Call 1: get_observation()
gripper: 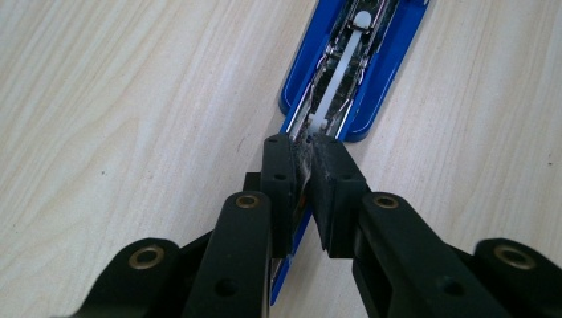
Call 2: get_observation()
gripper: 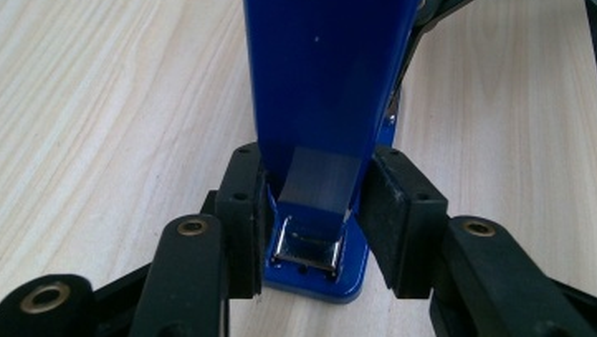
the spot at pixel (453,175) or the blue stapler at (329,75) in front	The blue stapler at (329,75).
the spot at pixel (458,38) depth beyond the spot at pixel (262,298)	0.078 m.
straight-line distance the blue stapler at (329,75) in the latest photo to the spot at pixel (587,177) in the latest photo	0.187 m.
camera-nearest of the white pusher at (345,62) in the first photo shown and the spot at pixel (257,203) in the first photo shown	The spot at pixel (257,203) in the first photo shown.
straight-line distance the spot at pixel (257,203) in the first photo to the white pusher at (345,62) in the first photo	0.082 m.
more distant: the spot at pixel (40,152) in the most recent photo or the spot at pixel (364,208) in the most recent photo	The spot at pixel (40,152) in the most recent photo.
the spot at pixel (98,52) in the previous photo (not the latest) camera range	0.164 m.
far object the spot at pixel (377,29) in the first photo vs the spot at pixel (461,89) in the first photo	The spot at pixel (461,89) in the first photo.
